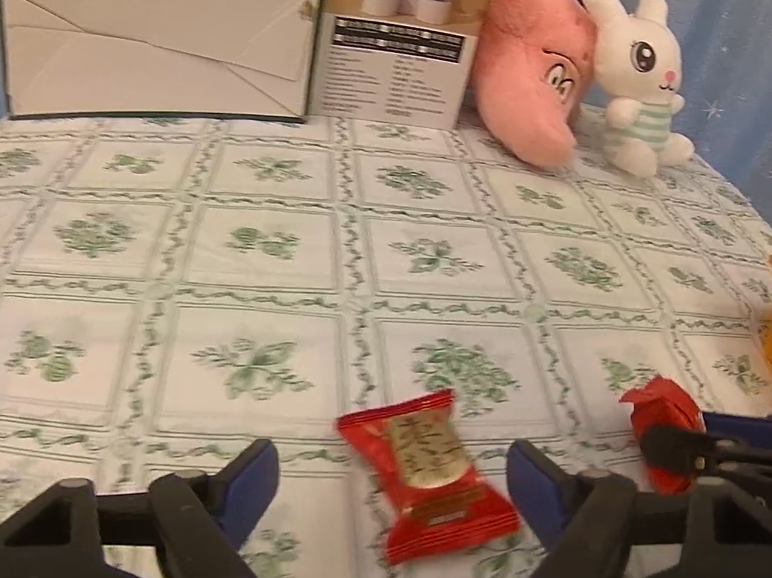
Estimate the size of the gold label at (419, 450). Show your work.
Physical span ≈ 2.4 cm
Edge pixels: (395, 459), (459, 438)
Apparent span = √((459 − 395)² + (459 − 438)²) = 67 px
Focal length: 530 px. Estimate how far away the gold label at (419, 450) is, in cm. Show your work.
Distance = focal length × physical span / apparent span = 530 × 2.4 / 67 = 19.0 cm
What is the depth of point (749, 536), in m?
0.07
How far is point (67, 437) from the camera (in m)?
0.18
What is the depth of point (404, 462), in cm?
17.9
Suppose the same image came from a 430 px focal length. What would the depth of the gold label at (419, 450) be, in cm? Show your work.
Distance = focal length × physical span / apparent span = 430 × 2.4 / 67 = 15.4 cm
